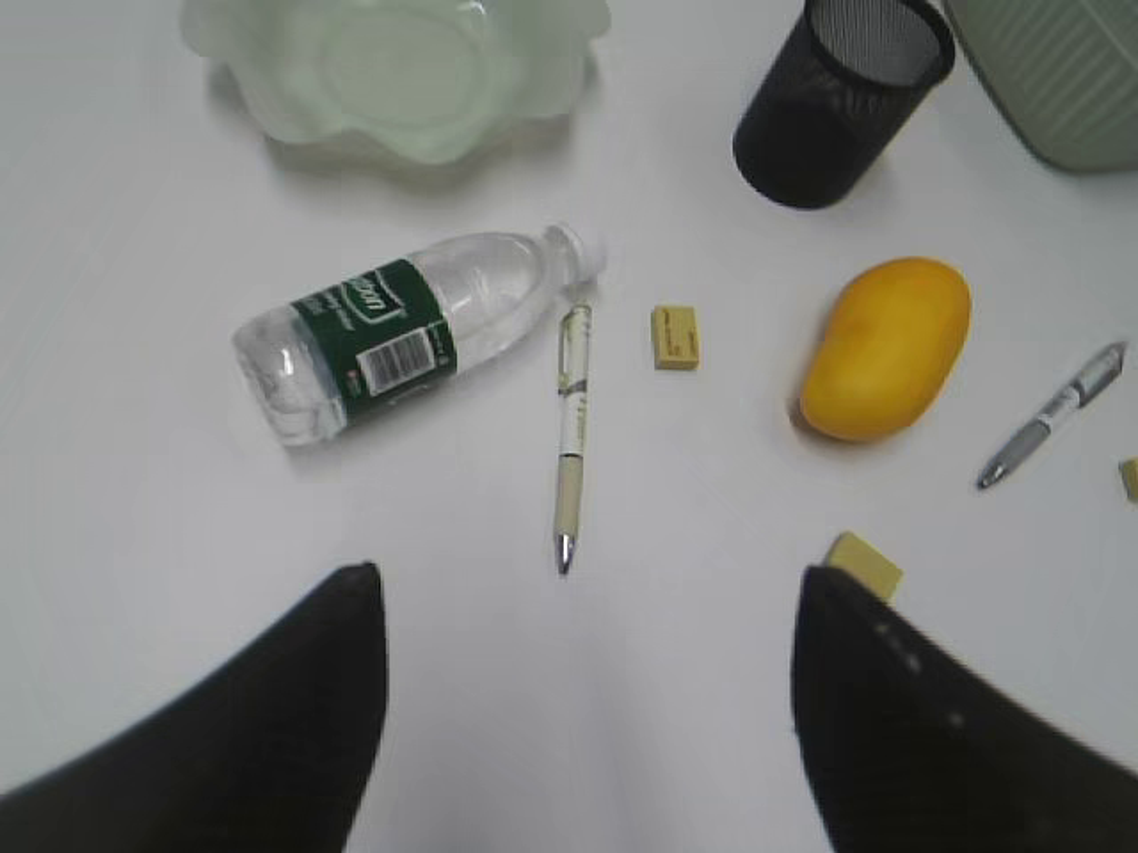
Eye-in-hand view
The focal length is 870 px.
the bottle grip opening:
5.5 centimetres
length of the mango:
10.2 centimetres
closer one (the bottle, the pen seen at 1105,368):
The bottle
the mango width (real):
6.0 centimetres
